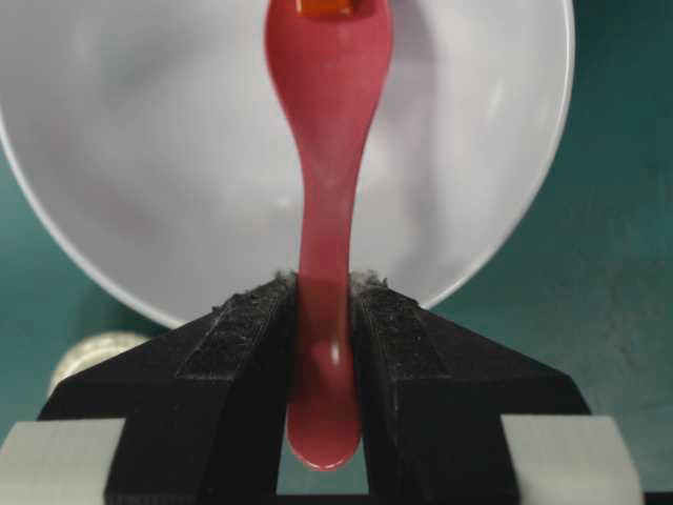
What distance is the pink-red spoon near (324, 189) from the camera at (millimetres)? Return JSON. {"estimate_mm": 151}
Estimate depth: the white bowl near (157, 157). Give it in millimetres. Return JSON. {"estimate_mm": 209}
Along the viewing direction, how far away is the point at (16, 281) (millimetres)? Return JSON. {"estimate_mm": 269}
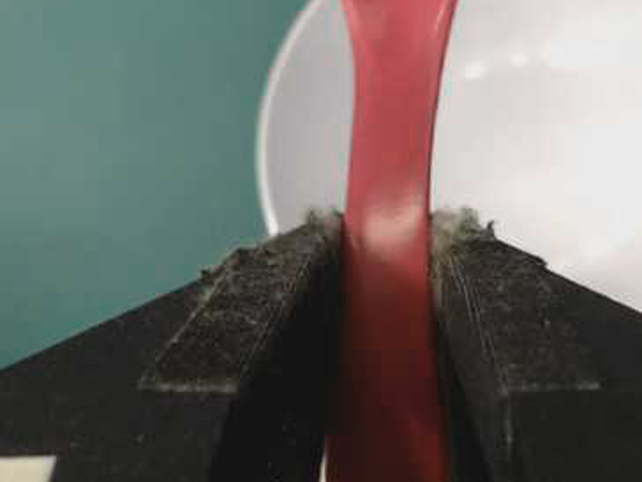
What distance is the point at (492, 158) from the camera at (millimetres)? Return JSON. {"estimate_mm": 385}
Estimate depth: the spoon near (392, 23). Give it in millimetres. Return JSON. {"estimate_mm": 154}
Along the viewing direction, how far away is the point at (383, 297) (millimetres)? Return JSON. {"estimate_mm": 140}
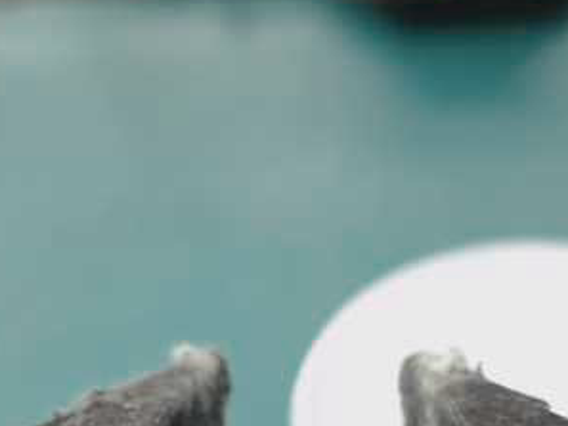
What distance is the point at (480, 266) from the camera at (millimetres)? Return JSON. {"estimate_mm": 443}
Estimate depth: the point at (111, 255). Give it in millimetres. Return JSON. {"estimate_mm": 580}
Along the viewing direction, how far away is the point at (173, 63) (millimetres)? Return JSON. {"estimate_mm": 722}
